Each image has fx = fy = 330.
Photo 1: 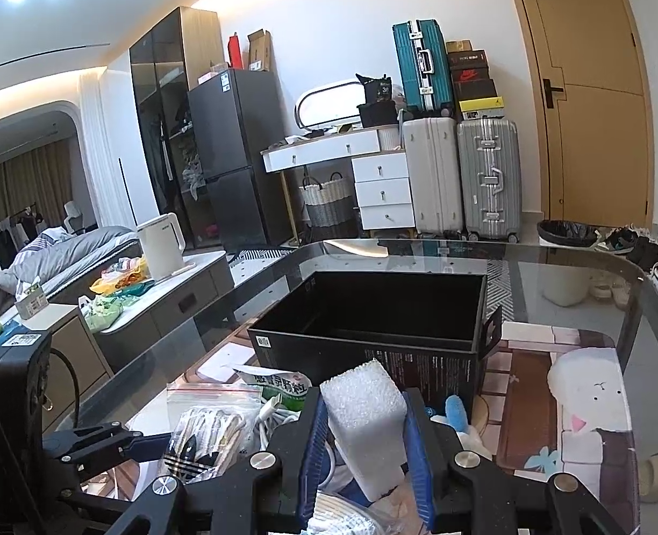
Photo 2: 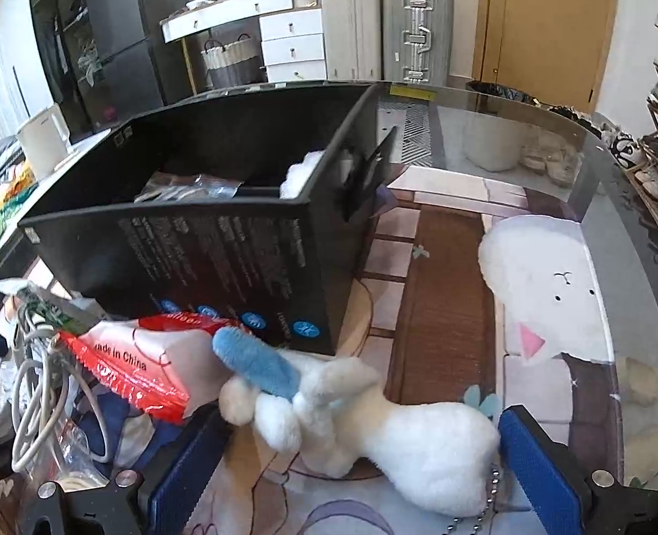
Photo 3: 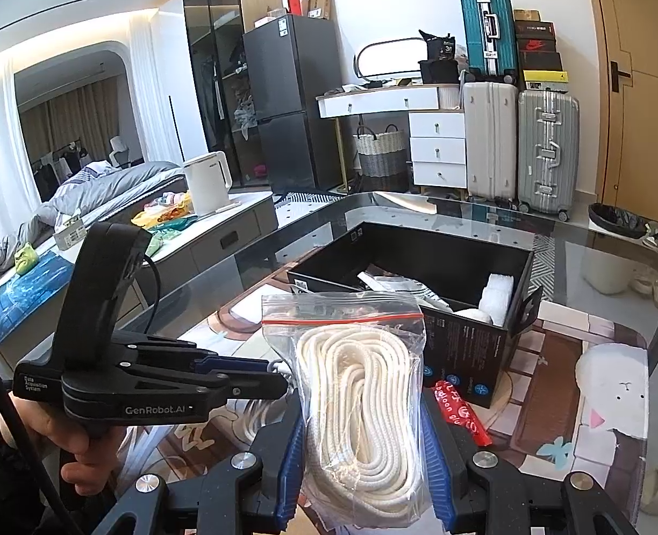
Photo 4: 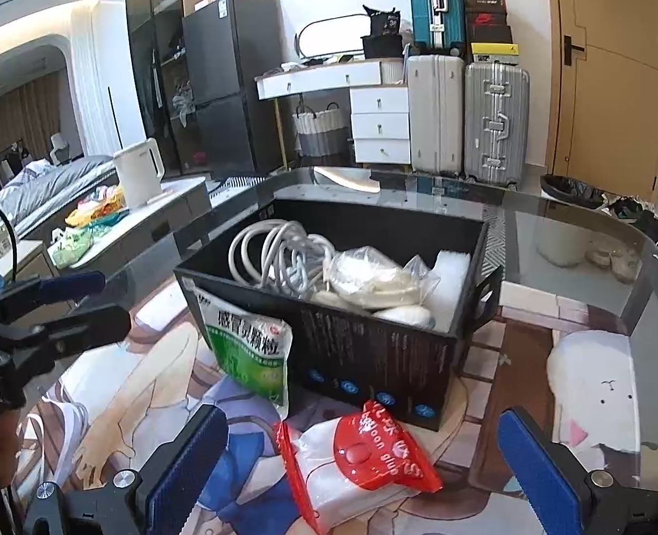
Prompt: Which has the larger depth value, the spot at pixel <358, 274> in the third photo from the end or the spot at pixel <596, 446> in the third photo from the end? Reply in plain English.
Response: the spot at pixel <358, 274> in the third photo from the end

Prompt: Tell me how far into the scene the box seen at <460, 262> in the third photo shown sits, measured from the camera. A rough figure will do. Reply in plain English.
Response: It's 29 cm away.

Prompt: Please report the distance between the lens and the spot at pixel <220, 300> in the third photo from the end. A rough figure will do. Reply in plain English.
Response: Close to 12 cm.

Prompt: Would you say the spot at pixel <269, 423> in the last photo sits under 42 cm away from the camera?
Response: yes

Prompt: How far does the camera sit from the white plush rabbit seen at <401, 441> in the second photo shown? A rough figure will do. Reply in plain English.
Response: The white plush rabbit seen at <401, 441> in the second photo shown sits about 9 cm away.

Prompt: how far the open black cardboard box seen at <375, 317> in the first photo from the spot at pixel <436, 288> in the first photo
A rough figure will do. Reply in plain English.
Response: 7 cm

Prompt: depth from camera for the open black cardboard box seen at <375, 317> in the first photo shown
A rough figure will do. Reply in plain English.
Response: The depth is 33 cm.

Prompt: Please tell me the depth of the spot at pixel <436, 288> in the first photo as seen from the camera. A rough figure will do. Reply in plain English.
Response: Close to 29 cm.

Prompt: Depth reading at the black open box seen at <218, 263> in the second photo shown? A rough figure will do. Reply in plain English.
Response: Depth: 10 cm.

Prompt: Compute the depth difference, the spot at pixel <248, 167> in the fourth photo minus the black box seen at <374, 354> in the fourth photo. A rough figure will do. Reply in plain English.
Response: By about 215 cm.

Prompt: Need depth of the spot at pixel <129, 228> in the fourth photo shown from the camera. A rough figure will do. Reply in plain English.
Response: Its depth is about 86 cm.

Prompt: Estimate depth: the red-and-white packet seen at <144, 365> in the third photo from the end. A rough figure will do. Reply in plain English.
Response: 8 cm, roughly.

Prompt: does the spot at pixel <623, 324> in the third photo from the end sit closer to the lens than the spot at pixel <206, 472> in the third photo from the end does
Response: no

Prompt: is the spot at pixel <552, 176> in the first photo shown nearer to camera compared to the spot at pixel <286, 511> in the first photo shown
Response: no

